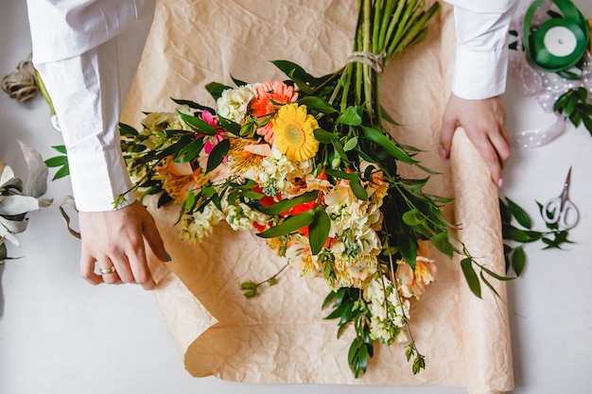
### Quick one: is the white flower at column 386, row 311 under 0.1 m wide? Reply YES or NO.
YES

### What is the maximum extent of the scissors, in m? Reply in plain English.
Roughly 0.11 m at its longest.

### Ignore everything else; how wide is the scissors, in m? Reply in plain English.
Just about 0.06 m.

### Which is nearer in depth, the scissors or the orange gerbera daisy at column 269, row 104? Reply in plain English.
That's the orange gerbera daisy.

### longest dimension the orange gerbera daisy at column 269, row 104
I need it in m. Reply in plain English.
Maybe 0.09 m.

